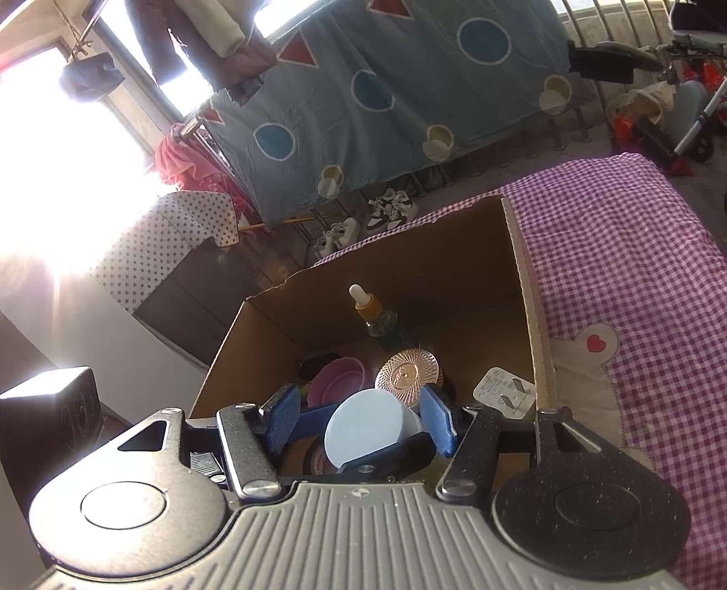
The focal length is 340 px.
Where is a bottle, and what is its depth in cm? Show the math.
Pixel: (382, 322)
Endpoints: (367, 328), (391, 310)
Apparent size = sqrt((391 - 367)^2 + (328 - 310)^2) = 30 px
Real size: about 2.7 cm
Depth = focal length * real size / apparent size = 340 * 2.7 / 30 = 30.6 cm
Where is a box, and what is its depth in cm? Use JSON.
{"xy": [458, 279], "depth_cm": 29.5}
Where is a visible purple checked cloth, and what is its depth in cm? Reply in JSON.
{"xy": [622, 254], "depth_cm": 25.1}
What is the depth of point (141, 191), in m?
1.532
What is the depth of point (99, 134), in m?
1.360
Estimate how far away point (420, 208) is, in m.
1.501
